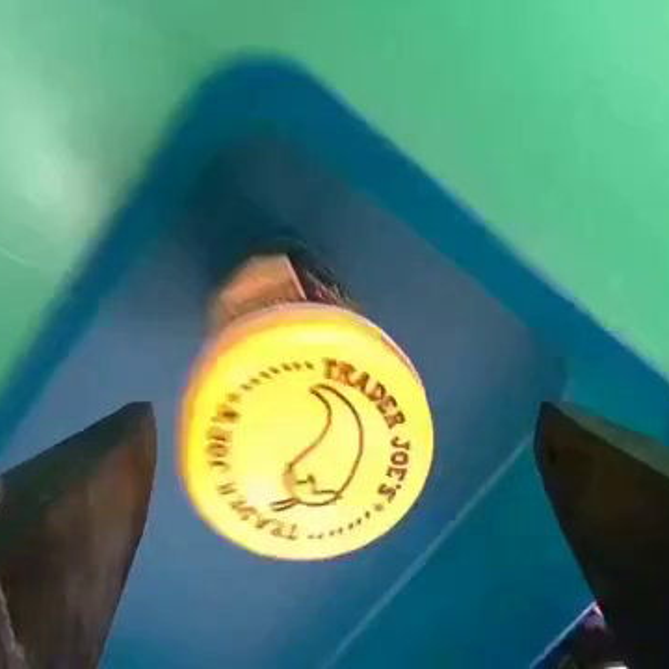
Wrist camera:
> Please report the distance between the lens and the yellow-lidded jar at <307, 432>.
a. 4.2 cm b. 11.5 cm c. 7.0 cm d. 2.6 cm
b
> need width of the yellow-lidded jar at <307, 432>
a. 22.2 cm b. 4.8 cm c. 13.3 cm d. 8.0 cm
b
